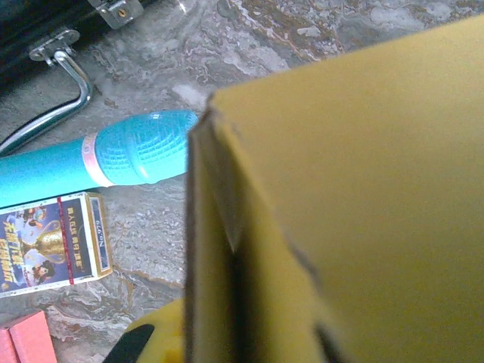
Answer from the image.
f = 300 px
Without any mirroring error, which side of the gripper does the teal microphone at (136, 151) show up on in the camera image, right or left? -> left
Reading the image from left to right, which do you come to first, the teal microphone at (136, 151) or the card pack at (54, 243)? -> the card pack
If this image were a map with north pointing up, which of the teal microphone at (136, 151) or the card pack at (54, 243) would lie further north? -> the teal microphone
